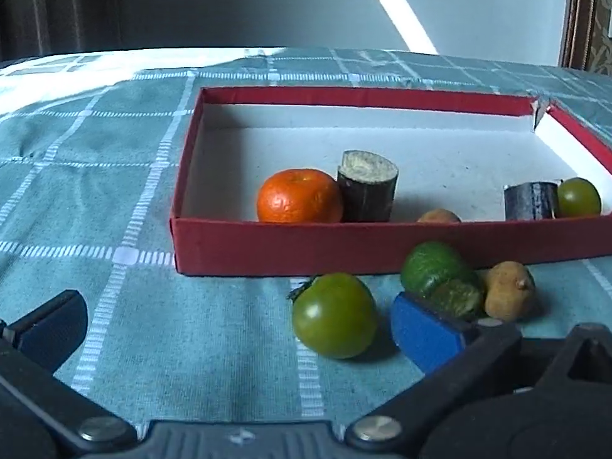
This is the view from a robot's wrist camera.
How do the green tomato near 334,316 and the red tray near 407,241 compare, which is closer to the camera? green tomato
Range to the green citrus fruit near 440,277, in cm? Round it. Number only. 19
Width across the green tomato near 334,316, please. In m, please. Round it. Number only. 0.03
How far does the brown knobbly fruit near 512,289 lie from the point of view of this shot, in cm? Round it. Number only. 18
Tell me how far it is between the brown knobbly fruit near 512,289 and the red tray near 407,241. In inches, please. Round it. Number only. 2
